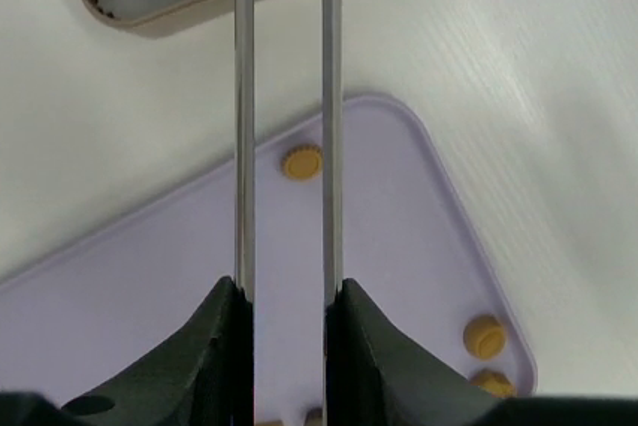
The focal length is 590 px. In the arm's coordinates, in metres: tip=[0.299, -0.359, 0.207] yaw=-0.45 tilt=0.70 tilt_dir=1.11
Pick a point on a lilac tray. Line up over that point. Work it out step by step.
Lilac tray: pixel (66, 323)
Spot straight below the gripper: (289, 195)
Offset right in the image: about -0.134 m
Offset up in the image: about -0.077 m
Image right, in the arm's axes = (cos(yaw), sin(yaw)) = (cos(-0.45), sin(-0.45)) = (0.900, -0.435)
Image up, in the arm's axes = (-sin(yaw), cos(yaw)) = (0.435, 0.900)
Move = offset right * image right + offset up * image up = -0.134 * (0.900, -0.435) + (-0.077) * (0.435, 0.900) = (-0.154, -0.011) m
Goal = tip + move = (0.299, -0.359) + (-0.154, -0.011) = (0.145, -0.370) m
Length of the move = sqrt((-0.154)^2 + (-0.011)^2) = 0.154 m
Lined up before the move (within 0.02 m)? 0.154 >= 0.02, so no
